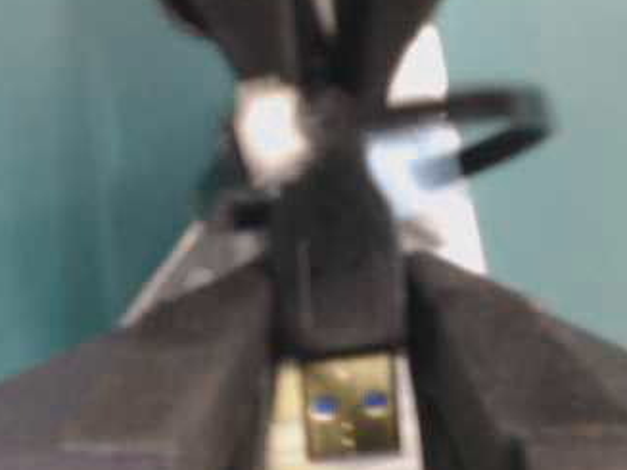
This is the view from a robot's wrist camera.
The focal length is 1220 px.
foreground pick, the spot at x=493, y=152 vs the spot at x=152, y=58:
the spot at x=493, y=152
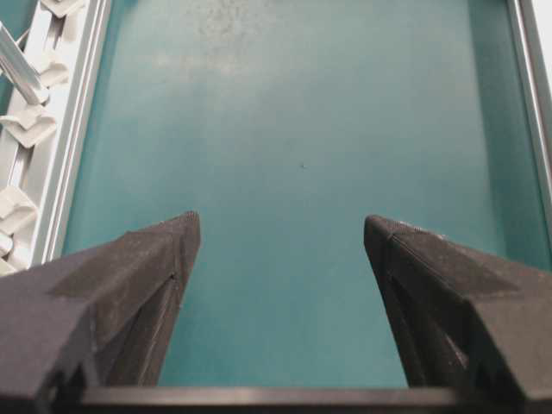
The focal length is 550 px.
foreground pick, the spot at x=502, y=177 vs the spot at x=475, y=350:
the spot at x=475, y=350
